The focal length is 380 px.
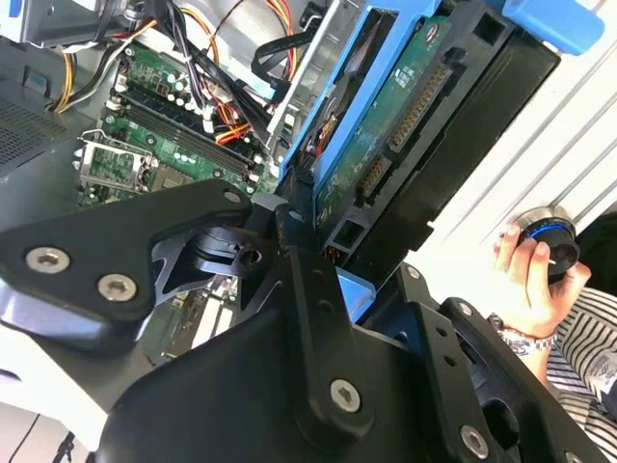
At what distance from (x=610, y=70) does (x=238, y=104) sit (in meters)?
0.36

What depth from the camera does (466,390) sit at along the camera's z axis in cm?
7.7

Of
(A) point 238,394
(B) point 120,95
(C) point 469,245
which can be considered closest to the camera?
(A) point 238,394

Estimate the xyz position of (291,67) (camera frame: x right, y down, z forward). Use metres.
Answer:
(-0.012, -0.129, 0.302)

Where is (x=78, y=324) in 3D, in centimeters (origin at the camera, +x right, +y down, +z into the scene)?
(-3.6, 1.5, 5.9)

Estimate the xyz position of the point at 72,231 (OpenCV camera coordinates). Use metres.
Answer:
(-0.044, 0.000, 0.071)

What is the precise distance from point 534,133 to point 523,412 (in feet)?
1.28

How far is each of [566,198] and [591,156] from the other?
0.168 feet

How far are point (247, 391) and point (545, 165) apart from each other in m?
0.46

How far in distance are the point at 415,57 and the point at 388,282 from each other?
0.07m

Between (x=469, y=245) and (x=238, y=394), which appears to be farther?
(x=469, y=245)

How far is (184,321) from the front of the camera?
1.501ft

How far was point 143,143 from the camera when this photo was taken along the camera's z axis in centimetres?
39.6

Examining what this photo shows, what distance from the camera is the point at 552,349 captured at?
0.67 meters

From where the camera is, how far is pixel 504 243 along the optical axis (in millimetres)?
441

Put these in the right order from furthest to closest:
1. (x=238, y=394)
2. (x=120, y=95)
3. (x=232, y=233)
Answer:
(x=120, y=95)
(x=232, y=233)
(x=238, y=394)

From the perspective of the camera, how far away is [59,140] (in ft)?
1.12

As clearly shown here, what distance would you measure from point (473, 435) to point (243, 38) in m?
0.37

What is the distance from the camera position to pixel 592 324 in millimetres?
609

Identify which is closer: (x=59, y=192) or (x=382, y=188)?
(x=382, y=188)

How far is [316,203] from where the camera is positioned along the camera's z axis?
14.4 centimetres

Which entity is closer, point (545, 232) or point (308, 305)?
point (308, 305)

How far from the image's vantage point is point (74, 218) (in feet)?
0.24
